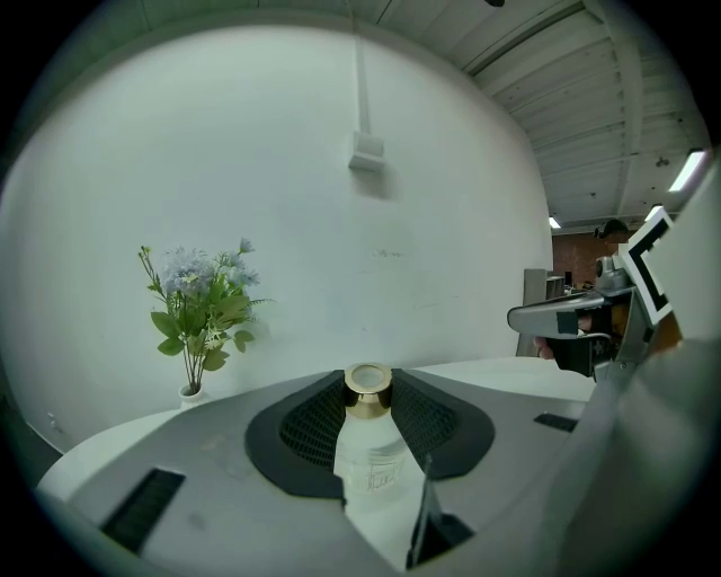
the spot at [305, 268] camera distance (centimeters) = 34.8
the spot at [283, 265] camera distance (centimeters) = 33.1
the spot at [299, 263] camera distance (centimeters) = 34.3
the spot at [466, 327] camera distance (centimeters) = 55.4
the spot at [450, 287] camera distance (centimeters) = 50.6
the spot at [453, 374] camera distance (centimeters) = 37.5
